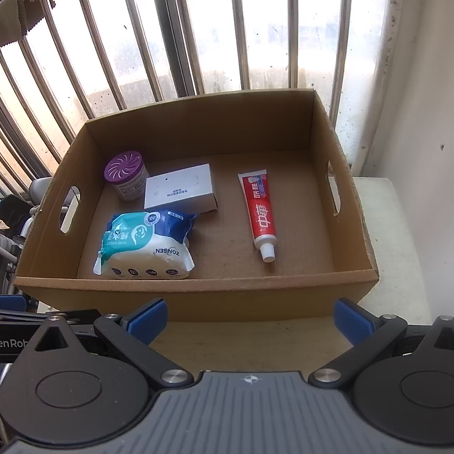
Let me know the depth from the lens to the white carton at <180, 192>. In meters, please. Looks like 0.332 m.
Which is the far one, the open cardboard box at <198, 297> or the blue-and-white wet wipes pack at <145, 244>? The blue-and-white wet wipes pack is further away.
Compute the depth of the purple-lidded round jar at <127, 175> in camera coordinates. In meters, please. Roughly 0.340 m.
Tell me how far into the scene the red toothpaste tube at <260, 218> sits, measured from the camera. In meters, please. About 0.315 m.
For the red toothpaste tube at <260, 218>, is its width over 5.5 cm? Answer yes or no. No
